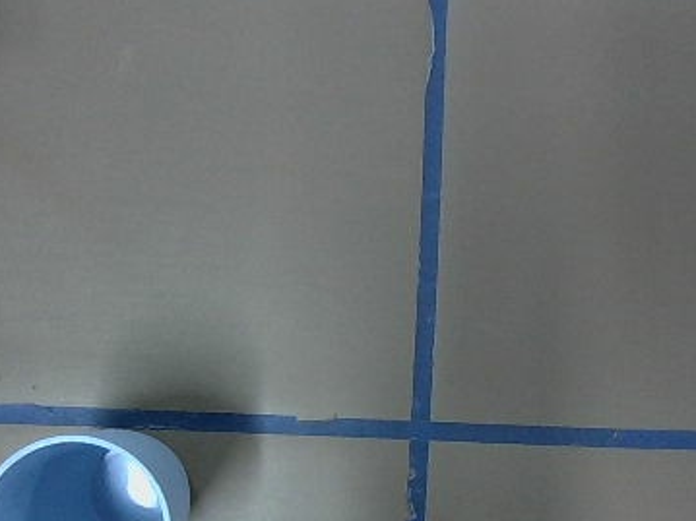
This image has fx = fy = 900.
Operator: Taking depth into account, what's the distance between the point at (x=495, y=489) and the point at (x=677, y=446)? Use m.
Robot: 0.098 m.
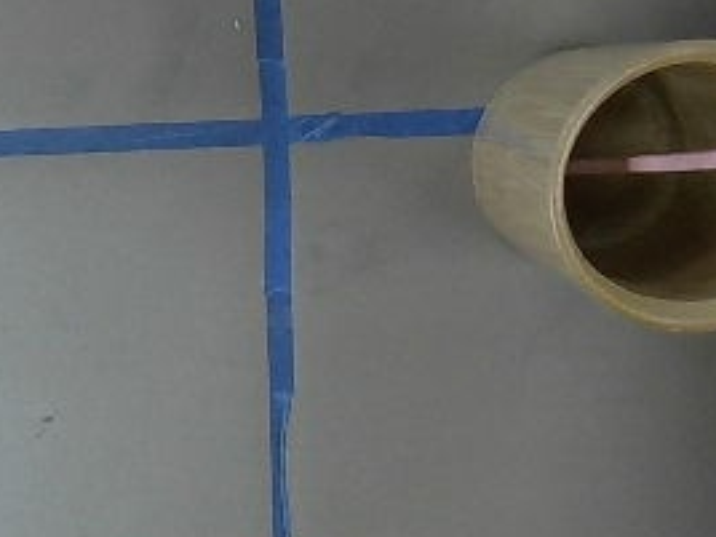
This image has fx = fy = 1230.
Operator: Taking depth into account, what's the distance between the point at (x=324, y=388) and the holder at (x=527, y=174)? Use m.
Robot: 0.146 m.
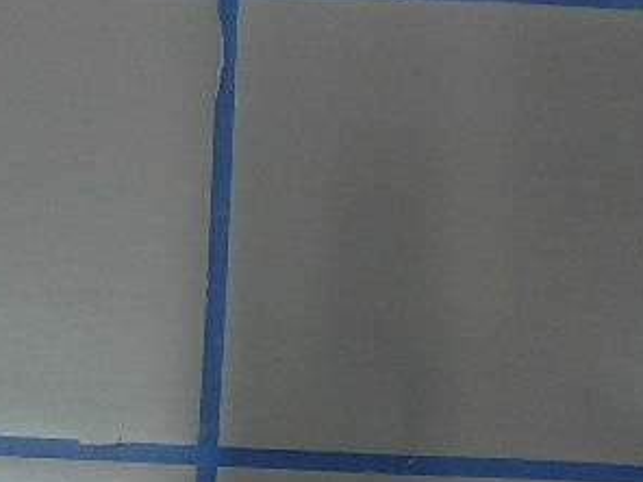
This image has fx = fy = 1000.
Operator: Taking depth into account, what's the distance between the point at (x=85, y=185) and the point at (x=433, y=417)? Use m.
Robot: 0.210 m.
